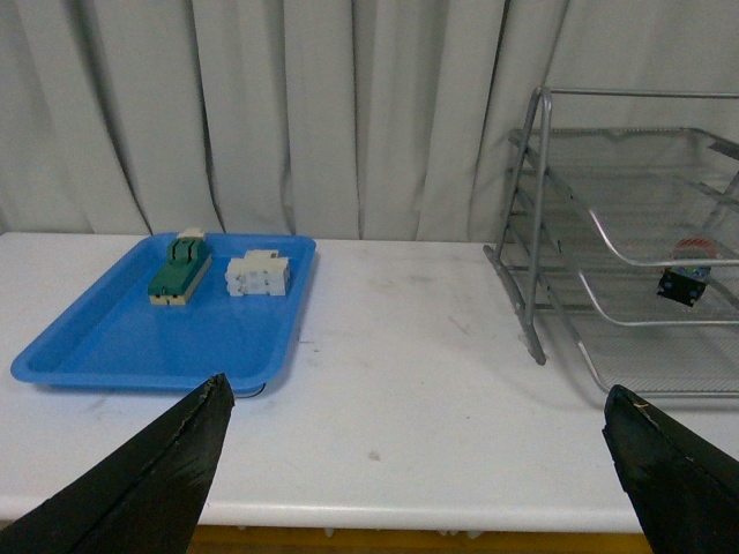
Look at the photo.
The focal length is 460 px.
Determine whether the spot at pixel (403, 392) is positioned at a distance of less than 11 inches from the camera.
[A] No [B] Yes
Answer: [A]
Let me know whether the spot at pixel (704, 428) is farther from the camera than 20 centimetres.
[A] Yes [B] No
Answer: [A]
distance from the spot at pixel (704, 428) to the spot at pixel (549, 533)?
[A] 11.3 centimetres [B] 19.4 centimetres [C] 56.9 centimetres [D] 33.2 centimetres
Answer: [B]
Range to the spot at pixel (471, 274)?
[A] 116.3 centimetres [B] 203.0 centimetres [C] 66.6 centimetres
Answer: [C]
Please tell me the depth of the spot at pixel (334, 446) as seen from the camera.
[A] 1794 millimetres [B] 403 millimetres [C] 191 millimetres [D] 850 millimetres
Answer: [B]
